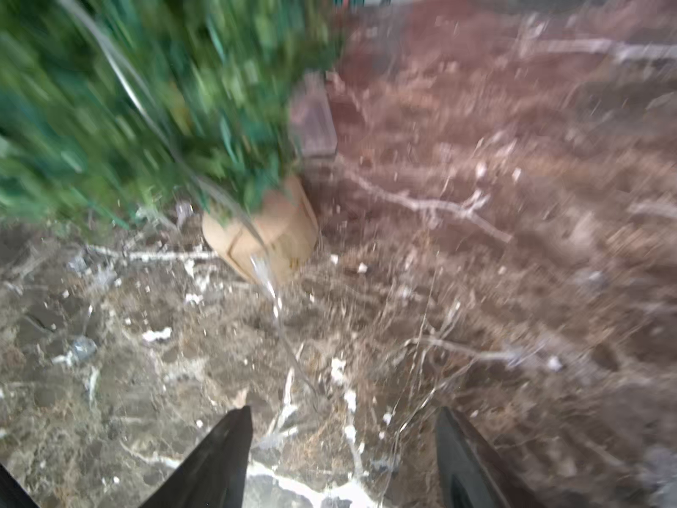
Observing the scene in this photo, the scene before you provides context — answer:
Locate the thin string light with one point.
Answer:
[265,274]

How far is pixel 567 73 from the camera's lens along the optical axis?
30.2 cm

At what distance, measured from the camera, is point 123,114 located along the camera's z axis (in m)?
0.092

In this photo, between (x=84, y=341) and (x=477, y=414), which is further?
(x=84, y=341)

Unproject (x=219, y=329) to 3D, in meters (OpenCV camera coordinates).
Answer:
(-0.108, 0.064, 0.257)

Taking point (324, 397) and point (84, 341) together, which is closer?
point (324, 397)

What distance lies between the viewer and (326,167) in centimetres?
32.5

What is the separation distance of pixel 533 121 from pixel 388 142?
5.61 inches

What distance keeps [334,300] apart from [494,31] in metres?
0.387

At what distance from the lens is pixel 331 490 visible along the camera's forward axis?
17.8 cm

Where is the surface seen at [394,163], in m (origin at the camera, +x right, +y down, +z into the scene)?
(0.060, -0.088, 0.301)

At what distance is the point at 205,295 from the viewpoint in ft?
0.918

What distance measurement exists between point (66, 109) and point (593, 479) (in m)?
0.279

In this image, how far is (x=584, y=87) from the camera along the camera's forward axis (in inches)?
11.34

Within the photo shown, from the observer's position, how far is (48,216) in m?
0.098

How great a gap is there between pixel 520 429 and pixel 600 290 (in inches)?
4.25

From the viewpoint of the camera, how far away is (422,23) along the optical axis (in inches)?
16.52

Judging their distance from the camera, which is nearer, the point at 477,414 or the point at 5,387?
the point at 477,414
